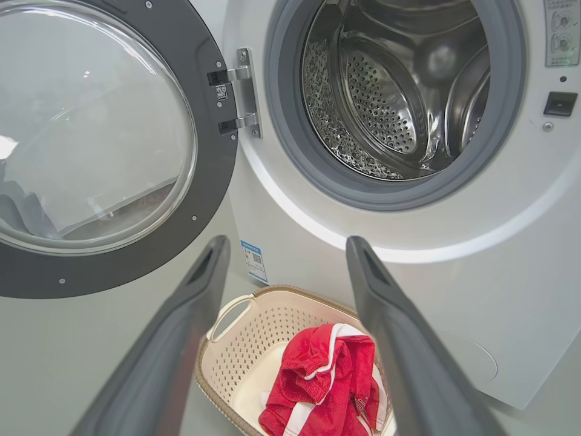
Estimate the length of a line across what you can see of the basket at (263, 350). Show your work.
Real size ≈ 23.3 cm
Opposite edges: (213, 403), (316, 296)
Apparent size = √((316 - 213)² + (403 - 296)²) = 149 px
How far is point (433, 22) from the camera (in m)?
0.57
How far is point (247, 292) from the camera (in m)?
0.72
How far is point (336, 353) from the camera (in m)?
0.43
